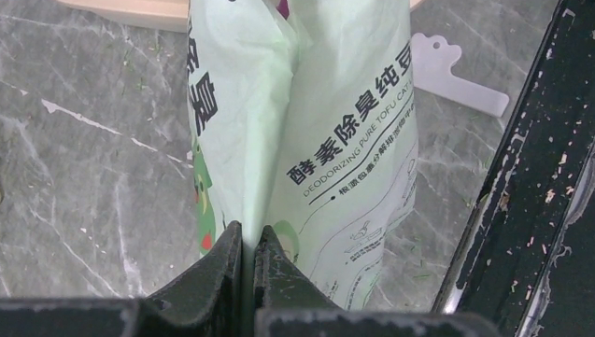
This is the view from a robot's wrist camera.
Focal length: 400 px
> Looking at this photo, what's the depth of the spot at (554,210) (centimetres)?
34.7 centimetres
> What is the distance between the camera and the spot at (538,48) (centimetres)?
37.3 centimetres
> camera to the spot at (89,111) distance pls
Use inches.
15.8 inches
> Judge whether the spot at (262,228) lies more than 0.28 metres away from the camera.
No
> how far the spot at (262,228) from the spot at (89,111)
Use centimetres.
34.8 centimetres
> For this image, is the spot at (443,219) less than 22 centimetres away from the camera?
No
